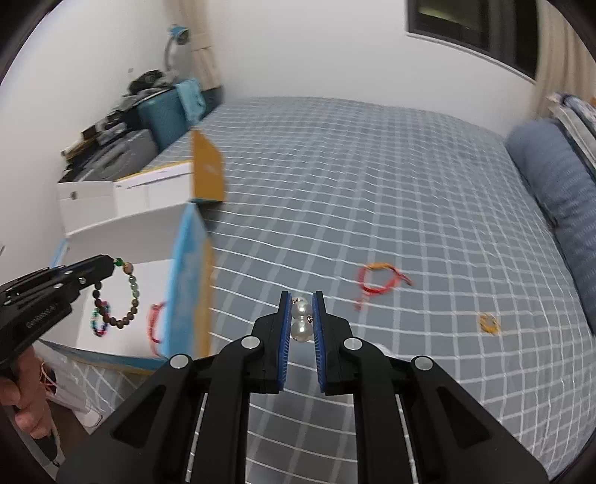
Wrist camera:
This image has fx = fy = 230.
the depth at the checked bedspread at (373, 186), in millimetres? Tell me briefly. The distance between the lens and the checked bedspread at (373, 186) is 530 mm.
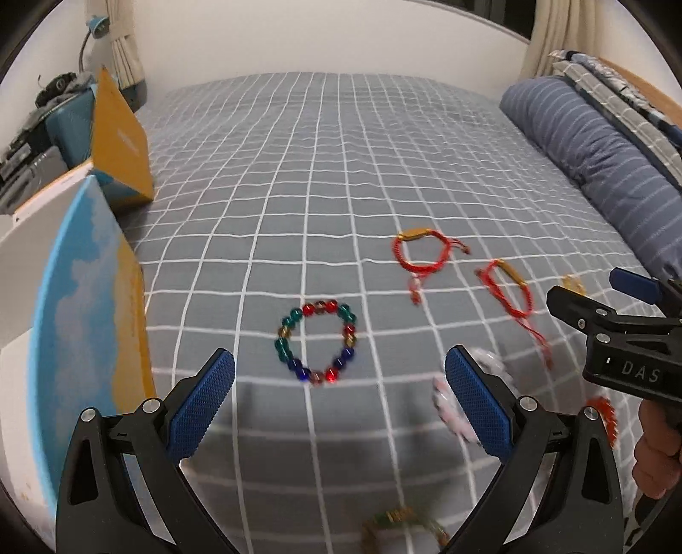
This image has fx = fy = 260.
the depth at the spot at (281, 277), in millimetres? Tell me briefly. The distance between the lens and the spot at (281, 277) is 218 mm.
